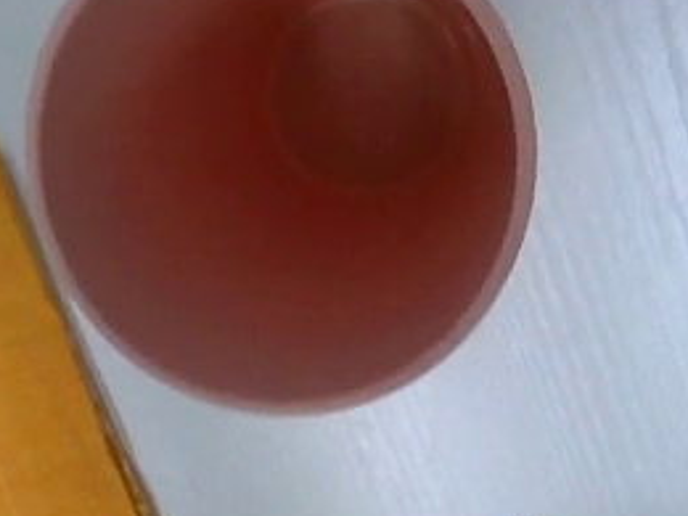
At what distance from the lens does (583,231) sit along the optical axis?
0.297 meters

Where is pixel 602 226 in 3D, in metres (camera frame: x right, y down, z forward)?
(0.070, -0.008, 0.296)

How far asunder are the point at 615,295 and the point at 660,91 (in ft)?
0.182

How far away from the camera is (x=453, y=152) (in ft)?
0.946

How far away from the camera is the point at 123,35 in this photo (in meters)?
0.201

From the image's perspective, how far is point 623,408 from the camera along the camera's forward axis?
1.010 feet

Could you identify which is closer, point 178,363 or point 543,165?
point 178,363

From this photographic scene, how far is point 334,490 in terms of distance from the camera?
1.076 ft

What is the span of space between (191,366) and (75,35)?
62 millimetres

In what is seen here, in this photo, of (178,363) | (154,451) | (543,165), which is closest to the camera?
(178,363)

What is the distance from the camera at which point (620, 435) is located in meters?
0.310

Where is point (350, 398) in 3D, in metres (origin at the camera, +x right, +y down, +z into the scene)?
(0.001, 0.025, 0.181)

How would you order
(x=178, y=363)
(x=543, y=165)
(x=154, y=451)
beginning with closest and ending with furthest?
(x=178, y=363), (x=543, y=165), (x=154, y=451)

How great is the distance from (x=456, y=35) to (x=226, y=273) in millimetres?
100

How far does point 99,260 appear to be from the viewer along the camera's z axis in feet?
0.633

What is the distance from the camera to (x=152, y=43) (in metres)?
0.216

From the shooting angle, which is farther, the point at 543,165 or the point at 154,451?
the point at 154,451

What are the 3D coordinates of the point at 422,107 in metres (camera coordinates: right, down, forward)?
(0.020, -0.040, 0.290)

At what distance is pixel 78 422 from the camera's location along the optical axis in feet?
1.089

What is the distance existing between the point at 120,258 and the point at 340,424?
5.50 inches

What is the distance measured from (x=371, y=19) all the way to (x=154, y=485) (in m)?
0.163
